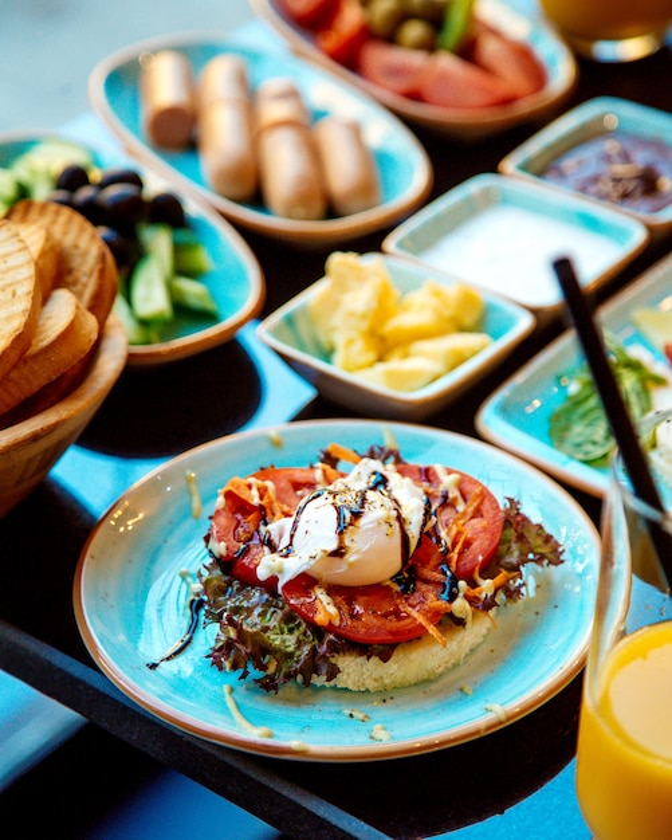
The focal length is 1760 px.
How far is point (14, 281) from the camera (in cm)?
72.1
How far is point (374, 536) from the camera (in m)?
0.667
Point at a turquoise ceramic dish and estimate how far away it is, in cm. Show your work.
Location: (319, 718)
Opposite edges: (74, 593), (589, 621)
Span in pixels = √((589 − 74)² + (621 − 593)²) = 516 px
Physical span ≈ 20.4 cm
Depth = focal length × physical span ÷ span in pixels = 1760 × 20.4 ÷ 516 = 69.6 cm
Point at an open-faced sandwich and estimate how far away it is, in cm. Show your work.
Location: (361, 570)
Opposite edges: (203, 589), (560, 546)
Span in pixels = √((560 − 203)² + (589 − 546)²) = 360 px
Physical span ≈ 13.8 cm
Depth = focal length × physical span ÷ span in pixels = 1760 × 13.8 ÷ 360 = 67.5 cm
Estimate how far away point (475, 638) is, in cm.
68.3
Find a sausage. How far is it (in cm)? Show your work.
Location: (227, 129)
Opposite edges: (220, 55), (232, 200)
Span in pixels = √((232 − 220)² + (200 − 55)²) = 145 px
Physical span ≈ 8.7 cm
Depth = focal length × physical span ÷ span in pixels = 1760 × 8.7 ÷ 145 = 105.6 cm
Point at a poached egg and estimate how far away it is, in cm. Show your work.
Location: (349, 529)
Opposite edges: (258, 570), (425, 495)
Span in pixels = √((425 − 258)² + (570 − 495)²) = 183 px
Physical span ≈ 7.0 cm
Depth = focal length × physical span ÷ span in pixels = 1760 × 7.0 ÷ 183 = 67.3 cm
